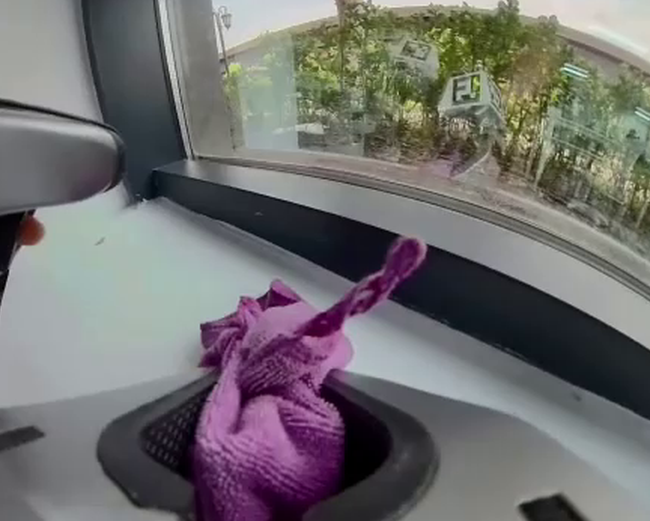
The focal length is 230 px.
Where in the image do you see a dark rail, and how far from the camera (in centimeters)? <468, 289>, 13cm
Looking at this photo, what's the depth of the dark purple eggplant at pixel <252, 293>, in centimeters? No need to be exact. This image doesn't seem to have a dark purple eggplant in it.
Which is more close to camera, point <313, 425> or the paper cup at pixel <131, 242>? I can't answer that: there isn't a paper cup in the photo.
